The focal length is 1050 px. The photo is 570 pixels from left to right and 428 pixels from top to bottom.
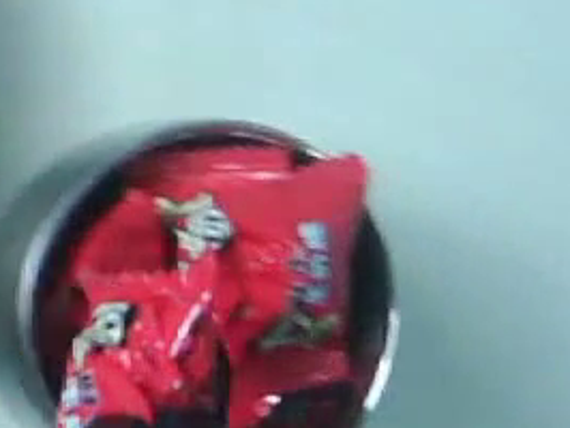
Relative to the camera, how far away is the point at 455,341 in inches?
10.87

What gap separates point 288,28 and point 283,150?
0.091m

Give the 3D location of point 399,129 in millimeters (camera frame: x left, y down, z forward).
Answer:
(-29, -21, 273)

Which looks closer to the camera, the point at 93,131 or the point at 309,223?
the point at 309,223

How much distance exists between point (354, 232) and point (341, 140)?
0.295ft

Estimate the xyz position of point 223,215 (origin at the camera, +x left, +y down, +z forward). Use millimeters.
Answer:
(10, 0, 171)

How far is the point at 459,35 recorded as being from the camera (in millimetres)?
279

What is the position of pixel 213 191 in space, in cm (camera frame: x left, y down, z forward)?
(1.2, -0.4, 17.3)

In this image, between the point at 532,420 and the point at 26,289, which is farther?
the point at 532,420

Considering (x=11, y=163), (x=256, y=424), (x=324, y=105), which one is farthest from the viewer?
(x=324, y=105)

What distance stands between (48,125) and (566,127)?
0.448 feet

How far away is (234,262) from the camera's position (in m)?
0.169

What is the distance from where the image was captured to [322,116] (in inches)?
10.46

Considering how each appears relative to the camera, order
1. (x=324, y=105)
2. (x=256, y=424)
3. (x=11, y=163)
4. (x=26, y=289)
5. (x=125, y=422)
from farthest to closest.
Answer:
(x=324, y=105)
(x=11, y=163)
(x=256, y=424)
(x=26, y=289)
(x=125, y=422)

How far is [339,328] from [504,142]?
11.5cm

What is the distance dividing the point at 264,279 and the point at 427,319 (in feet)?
0.367

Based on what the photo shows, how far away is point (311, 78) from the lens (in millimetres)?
265

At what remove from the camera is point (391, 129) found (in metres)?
0.272

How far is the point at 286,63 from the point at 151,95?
0.116ft

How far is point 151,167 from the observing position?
0.173m

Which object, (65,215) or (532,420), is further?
(532,420)

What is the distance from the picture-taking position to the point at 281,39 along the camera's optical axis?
0.861 ft

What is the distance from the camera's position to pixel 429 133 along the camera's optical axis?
276mm
